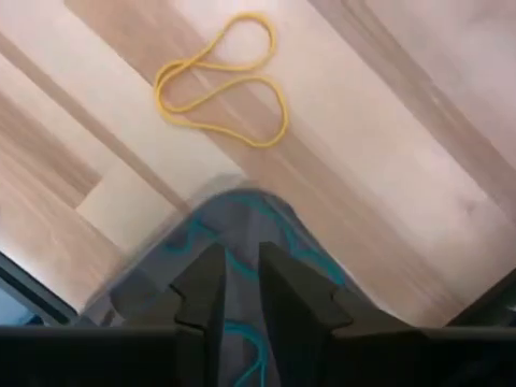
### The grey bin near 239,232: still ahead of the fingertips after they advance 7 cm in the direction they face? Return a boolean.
true

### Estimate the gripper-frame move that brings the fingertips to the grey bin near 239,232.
right 0.7 cm, down 4.2 cm, forward 10.1 cm

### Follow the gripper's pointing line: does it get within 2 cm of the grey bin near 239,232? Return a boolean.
false

